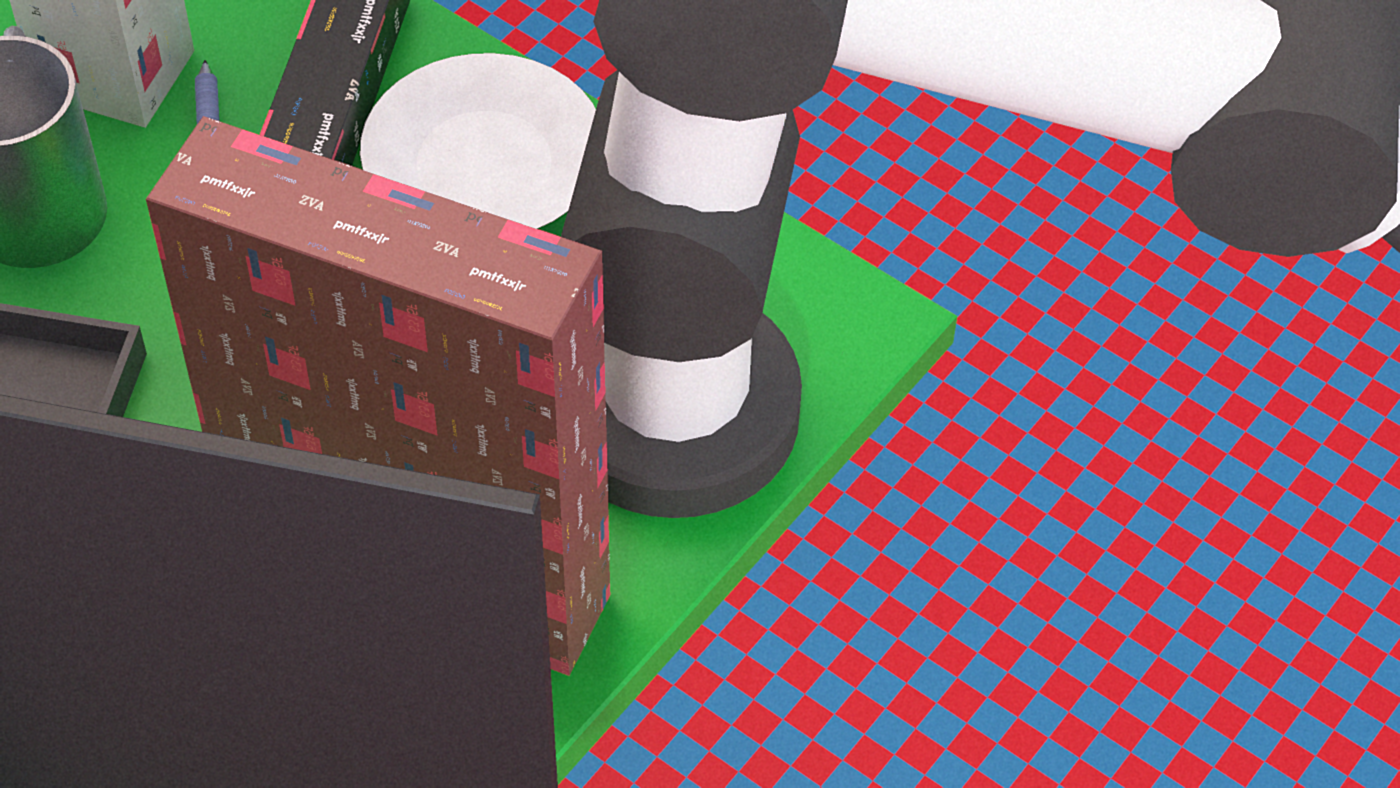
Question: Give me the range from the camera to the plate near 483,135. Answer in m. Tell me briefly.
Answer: The distance from the camera to the plate near 483,135 is 1.58m.

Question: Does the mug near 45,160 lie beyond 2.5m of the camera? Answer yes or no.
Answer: no

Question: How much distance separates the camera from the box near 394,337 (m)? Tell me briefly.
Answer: The box near 394,337 is at a depth of 1.19m.

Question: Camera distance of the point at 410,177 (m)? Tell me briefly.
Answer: In camera coordinates, the point at 410,177 has a depth of 1.56m.

